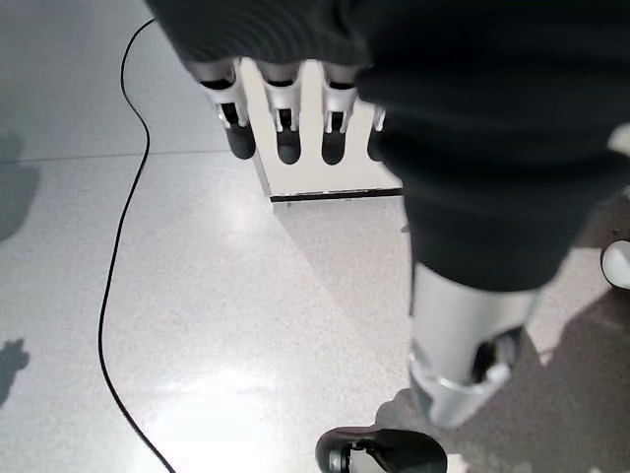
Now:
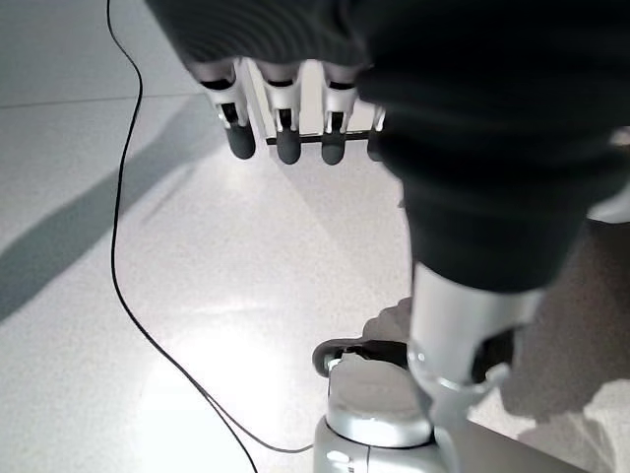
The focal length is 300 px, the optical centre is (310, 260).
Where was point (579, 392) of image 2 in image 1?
out of view
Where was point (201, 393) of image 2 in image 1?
out of view
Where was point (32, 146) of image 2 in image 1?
[33, 202]
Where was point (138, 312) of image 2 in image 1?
[122, 389]
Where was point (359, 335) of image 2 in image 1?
[371, 423]
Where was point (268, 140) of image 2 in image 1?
[272, 198]
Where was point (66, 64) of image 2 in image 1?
[75, 121]
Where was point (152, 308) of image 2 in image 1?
[137, 384]
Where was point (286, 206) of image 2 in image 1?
[289, 267]
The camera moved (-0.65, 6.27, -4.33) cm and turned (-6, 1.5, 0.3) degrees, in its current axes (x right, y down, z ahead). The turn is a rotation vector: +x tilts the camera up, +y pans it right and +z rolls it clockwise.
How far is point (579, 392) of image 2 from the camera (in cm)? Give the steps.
Match in image 1: out of view, so can't triangulate
Depth ≈ 47.2 cm
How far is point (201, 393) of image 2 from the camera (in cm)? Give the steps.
Match in image 1: out of view, so can't triangulate
Depth ≈ 49.7 cm
